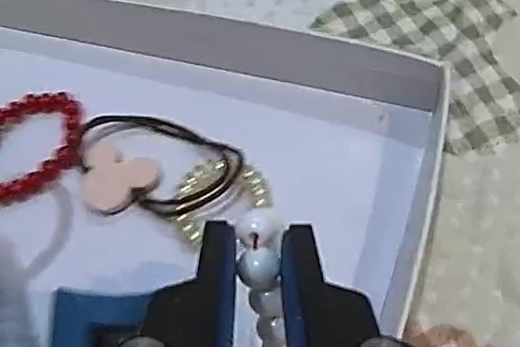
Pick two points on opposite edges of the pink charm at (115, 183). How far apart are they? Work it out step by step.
Physical size ≈ 2.6 cm
Edges: (103, 213), (126, 158)
Size in pixels = sqrt((126 - 103)^2 + (213 - 158)^2) = 60 px
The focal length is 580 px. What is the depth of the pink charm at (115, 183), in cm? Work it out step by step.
Depth = focal length * physical size / size in pixels = 580 * 2.6 / 60 = 25.1 cm
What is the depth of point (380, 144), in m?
0.24
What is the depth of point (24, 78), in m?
0.30
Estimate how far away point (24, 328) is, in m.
0.20
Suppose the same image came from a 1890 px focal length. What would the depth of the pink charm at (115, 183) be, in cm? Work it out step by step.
Depth = focal length * physical size / size in pixels = 1890 * 2.6 / 60 = 81.9 cm
